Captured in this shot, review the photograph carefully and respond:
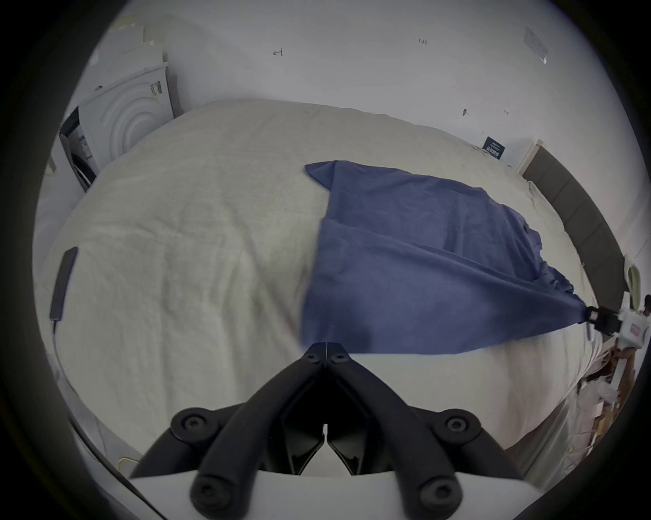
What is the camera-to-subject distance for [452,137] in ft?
2.387

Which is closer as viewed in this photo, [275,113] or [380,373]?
[380,373]

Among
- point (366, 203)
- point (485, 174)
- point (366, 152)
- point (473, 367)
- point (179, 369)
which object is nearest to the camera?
point (179, 369)

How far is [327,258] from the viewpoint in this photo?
8.82 inches

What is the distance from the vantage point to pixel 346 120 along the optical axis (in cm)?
55.2

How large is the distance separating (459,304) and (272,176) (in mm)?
352

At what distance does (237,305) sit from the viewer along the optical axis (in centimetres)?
18.7

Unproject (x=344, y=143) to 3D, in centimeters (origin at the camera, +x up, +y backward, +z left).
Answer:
(28.5, -41.2, -4.4)

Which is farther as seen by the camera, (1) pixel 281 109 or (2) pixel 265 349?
(1) pixel 281 109

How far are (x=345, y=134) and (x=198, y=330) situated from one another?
21.26 inches

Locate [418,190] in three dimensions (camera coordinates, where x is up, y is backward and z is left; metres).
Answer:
(0.139, -0.335, -0.182)

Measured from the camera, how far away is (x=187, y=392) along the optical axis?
0.129 m

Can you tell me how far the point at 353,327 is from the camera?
0.187m

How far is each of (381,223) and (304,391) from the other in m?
0.250

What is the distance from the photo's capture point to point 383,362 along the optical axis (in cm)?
17.7

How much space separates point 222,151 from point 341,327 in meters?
0.423

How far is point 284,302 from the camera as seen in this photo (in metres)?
0.197

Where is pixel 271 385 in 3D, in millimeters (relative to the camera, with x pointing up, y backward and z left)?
(-52, -67, 22)

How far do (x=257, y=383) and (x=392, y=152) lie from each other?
53.6 centimetres

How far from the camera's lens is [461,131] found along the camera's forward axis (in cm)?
73.9

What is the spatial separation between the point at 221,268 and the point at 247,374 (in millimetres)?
123

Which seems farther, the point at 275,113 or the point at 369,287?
the point at 275,113

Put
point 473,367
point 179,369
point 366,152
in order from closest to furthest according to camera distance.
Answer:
point 179,369, point 473,367, point 366,152
